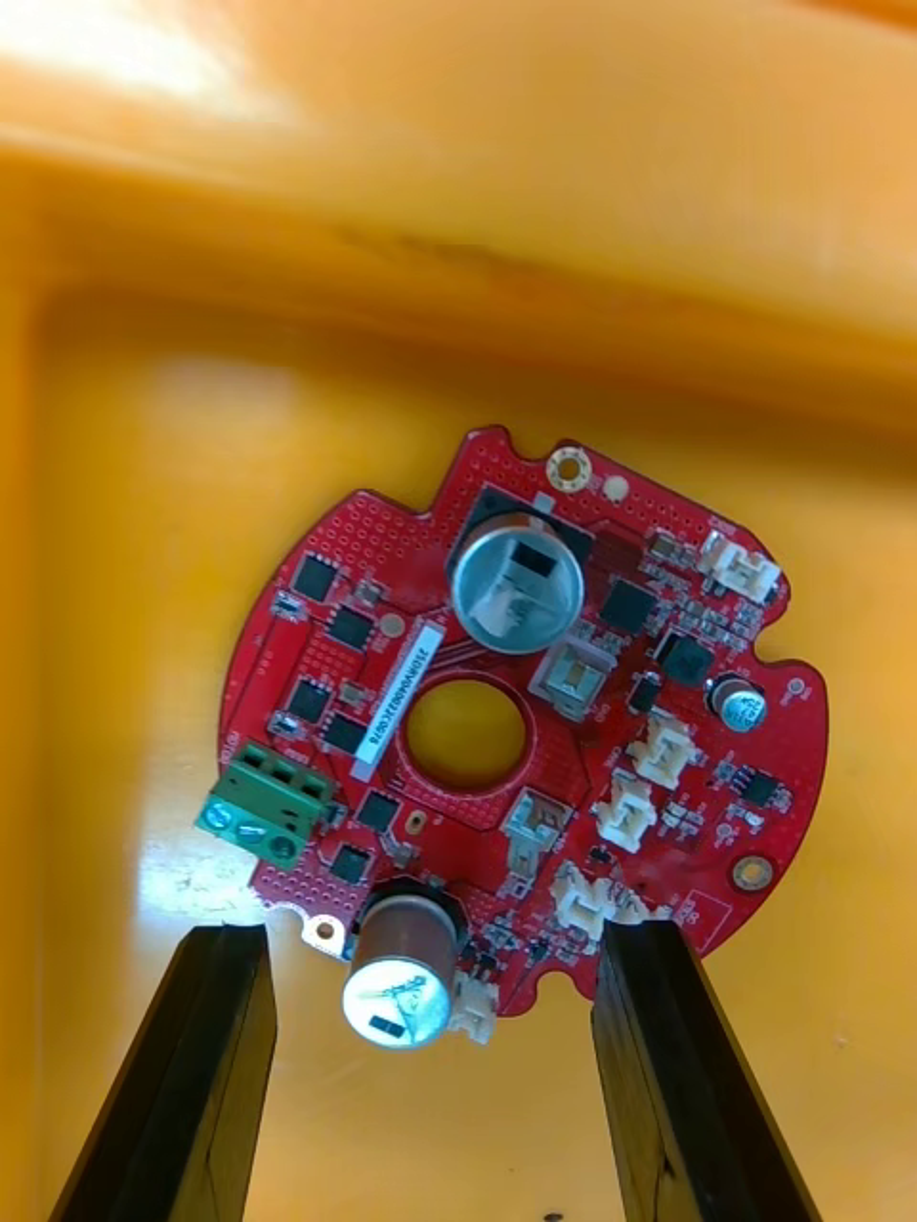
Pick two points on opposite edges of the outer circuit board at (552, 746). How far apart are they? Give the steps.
True size: about 9.1 cm
Edge pixels: (258, 599), (788, 864)
Apparent size = sqrt((788 - 258)^2 + (864 - 599)^2) = 593 px
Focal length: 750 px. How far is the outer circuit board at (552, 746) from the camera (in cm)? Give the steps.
Depth = focal length * true size / apparent size = 750 * 9.1 / 593 = 11.5 cm
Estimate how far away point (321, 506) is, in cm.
11.0
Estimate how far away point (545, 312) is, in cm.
10.3
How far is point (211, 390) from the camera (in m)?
0.10
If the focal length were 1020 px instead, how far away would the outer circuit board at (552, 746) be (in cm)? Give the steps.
Depth = focal length * true size / apparent size = 1020 * 9.1 / 593 = 15.7 cm
